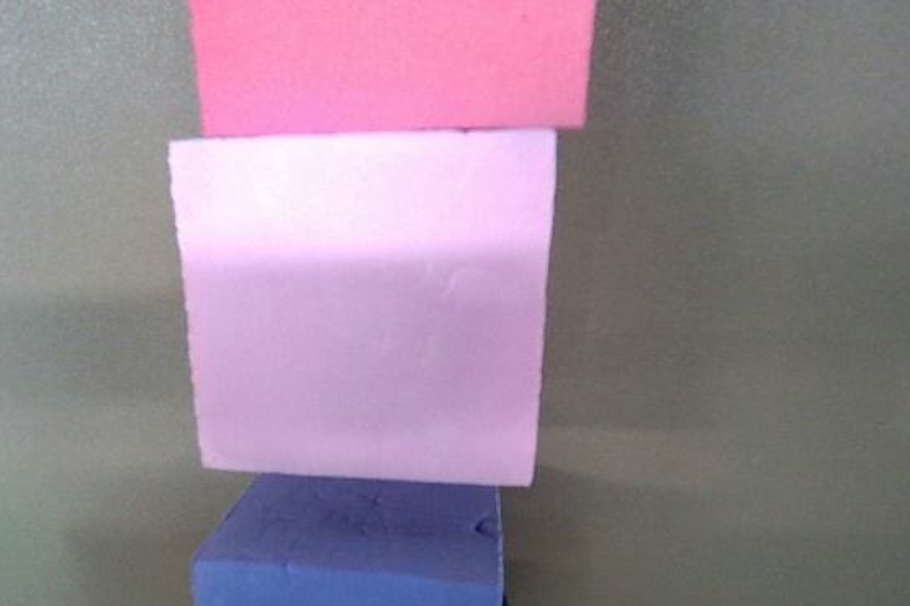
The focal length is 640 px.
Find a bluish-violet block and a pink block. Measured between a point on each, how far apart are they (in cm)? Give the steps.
Bluish-violet block: at (349, 596), depth ≈ 11.5 cm
Pink block: at (287, 66), depth ≈ 9.5 cm
Gap across the image ≈ 8.6 cm
Depth gap = 11.5 - 9.5 = 2.0 cm
Total distance = sqrt(gap across the image^2 + depth gap^2) = sqrt(8.6^2 + 2.0^2) = 8.8 cm
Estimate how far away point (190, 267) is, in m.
0.11
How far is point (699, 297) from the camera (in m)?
0.15
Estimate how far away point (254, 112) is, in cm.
9.7
